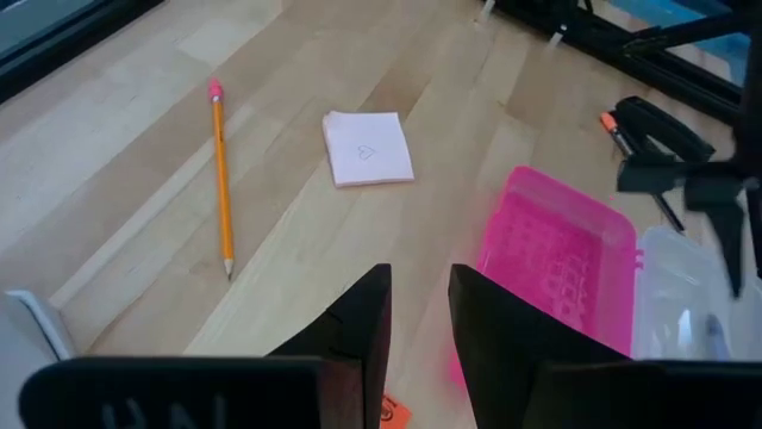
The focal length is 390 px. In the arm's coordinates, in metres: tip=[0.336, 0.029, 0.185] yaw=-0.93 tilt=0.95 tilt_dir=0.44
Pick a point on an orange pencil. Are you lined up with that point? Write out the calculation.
Orange pencil: pixel (220, 179)
Where the gripper would land if it went straight down: (327, 390)
Error right in the picture ≈ -0.103 m
Error up in the picture ≈ 0.157 m
Picture right, in the arm's axes = (cos(yaw), sin(yaw)) = (cos(-0.93), sin(-0.93)) = (0.598, -0.802)
Picture up, in the arm's axes = (-sin(yaw), cos(yaw)) = (0.802, 0.598)
Move = error right × picture right + error up × picture up = -0.103 × (0.598, -0.802) + 0.157 × (0.802, 0.598) = (0.064, 0.176) m
Target = tip + move = (0.336, 0.029) + (0.064, 0.176) = (0.400, 0.205) m
Length of the move = √(0.064² + 0.176²) = 0.187 m
Lined up (within 0.02 m)? 0.187 ≥ 0.02, so no
